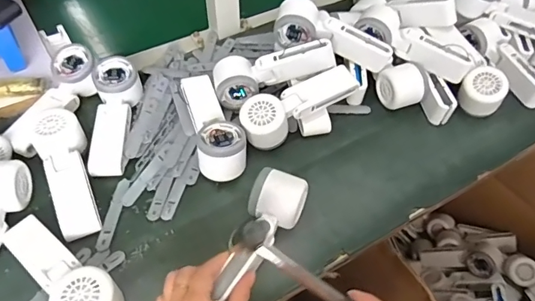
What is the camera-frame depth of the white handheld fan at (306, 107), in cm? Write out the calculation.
Edge pixels: (242, 127), (360, 85)
Physical size across the line of sight ≈ 16.7 cm
Size in pixels = √((360 - 242)² + (127 - 85)²) = 125 px
Focal length ≈ 440 px
Depth = focal length · physical size / size in pixels = 440 · 16.7 / 125 = 58.8 cm
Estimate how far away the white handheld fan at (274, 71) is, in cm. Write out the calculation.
Edge pixels: (215, 92), (329, 40)
Physical size across the line of sight ≈ 17.3 cm
Size in pixels = √((329 - 215)² + (92 - 40)²) = 125 px
Depth = focal length · physical size / size in pixels = 440 · 17.3 / 125 = 60.9 cm
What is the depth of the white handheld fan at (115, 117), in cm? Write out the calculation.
Edge pixels: (119, 56), (112, 177)
Physical size across the line of sight ≈ 16.0 cm
Size in pixels = √((119 - 112)² + (177 - 56)²) = 121 px
Depth = focal length · physical size / size in pixels = 440 · 16.0 / 121 = 58.2 cm
